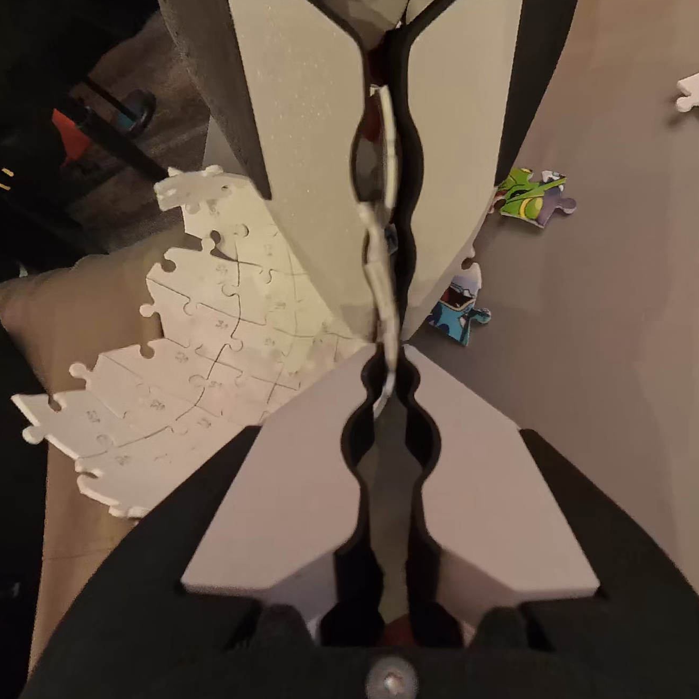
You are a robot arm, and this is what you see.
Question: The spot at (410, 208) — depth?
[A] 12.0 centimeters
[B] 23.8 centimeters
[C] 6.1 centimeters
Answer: A

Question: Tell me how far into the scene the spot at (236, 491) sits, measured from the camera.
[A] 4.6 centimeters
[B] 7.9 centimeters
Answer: B

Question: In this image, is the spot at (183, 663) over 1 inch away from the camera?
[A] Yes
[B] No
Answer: A

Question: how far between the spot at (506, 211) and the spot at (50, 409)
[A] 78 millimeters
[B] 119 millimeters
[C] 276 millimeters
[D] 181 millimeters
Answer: D

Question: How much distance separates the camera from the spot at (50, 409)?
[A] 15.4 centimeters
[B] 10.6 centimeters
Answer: A

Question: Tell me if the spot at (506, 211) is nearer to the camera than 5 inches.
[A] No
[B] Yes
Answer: A

